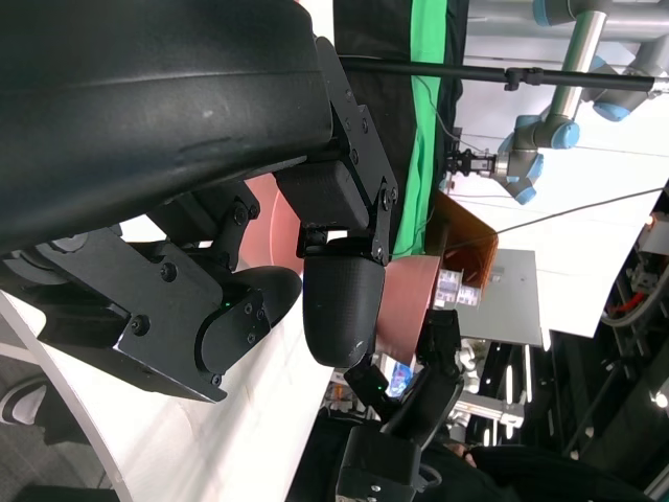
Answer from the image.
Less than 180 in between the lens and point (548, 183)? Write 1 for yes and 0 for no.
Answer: 1
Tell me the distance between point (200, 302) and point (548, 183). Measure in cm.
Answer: 228.9 cm
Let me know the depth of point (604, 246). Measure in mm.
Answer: 2194 mm
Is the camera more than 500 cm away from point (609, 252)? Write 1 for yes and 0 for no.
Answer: 0
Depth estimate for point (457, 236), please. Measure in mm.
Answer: 1274 mm
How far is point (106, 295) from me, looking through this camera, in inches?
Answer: 2.9 in
